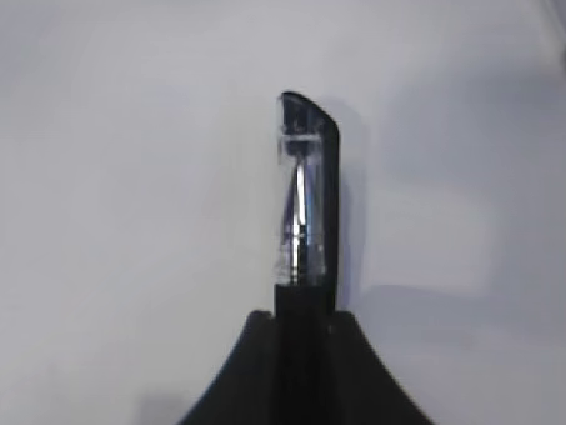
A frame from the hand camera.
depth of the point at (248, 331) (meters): 0.107
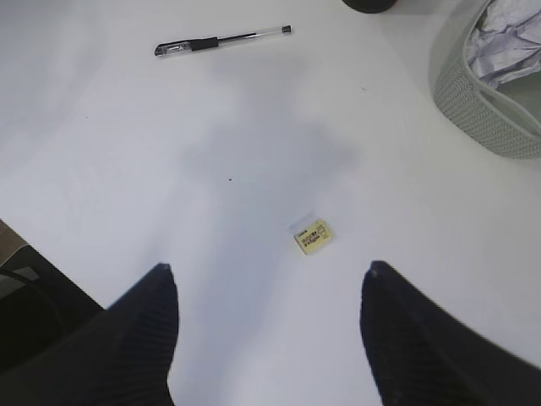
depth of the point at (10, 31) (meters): 0.445
